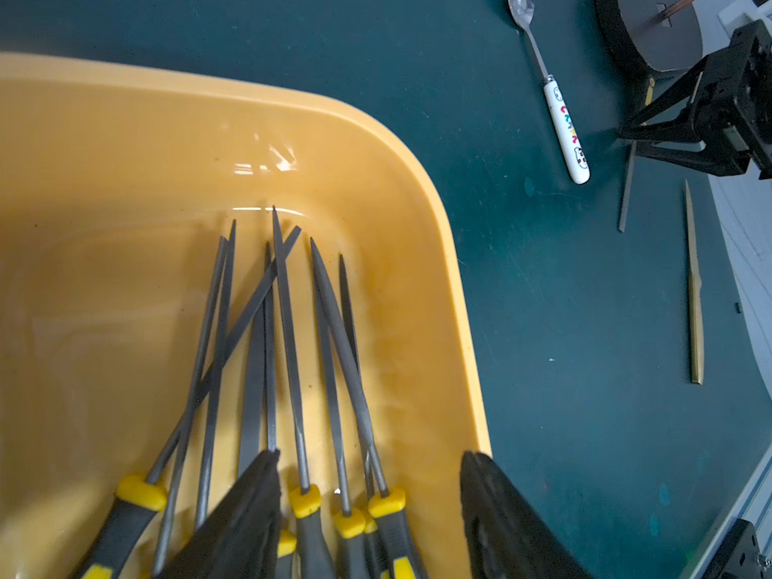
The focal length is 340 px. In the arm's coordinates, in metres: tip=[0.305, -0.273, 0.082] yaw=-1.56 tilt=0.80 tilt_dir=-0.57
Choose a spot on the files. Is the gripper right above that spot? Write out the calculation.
Files: pixel (289, 354)
Spot straight below the gripper: (306, 428)
Gap right in the image ≈ -0.009 m
Gap up in the image ≈ 0.030 m
Image right, in the arm's axes = (cos(yaw), sin(yaw)) = (cos(-1.56), sin(-1.56)) = (0.011, -1.000)
Image up, in the arm's axes = (-sin(yaw), cos(yaw)) = (1.000, 0.011)
Move = gap right × image right + gap up × image up = -0.009 × (0.011, -1.000) + 0.030 × (1.000, 0.011) = (0.030, 0.009) m
New position = tip + move = (0.305, -0.273) + (0.030, 0.009) = (0.335, -0.264) m
Distance to move = √(0.030² + 0.009²) = 0.031 m
Lined up (within 0.02 m)? 0.031 ≥ 0.02, so no
